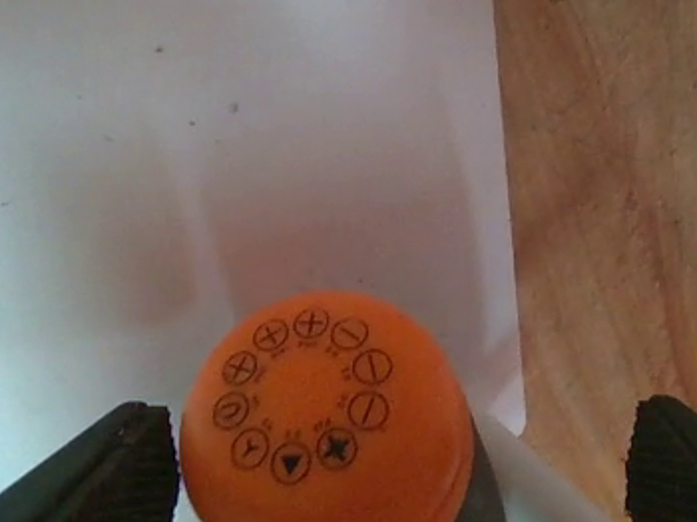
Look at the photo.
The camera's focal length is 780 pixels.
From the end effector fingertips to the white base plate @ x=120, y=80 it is 0.06 metres.
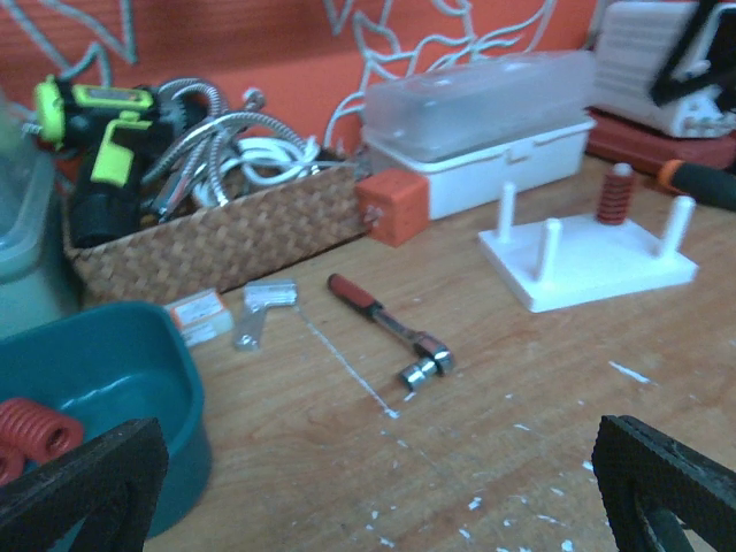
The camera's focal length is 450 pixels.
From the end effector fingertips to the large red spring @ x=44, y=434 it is 0.27 metres.
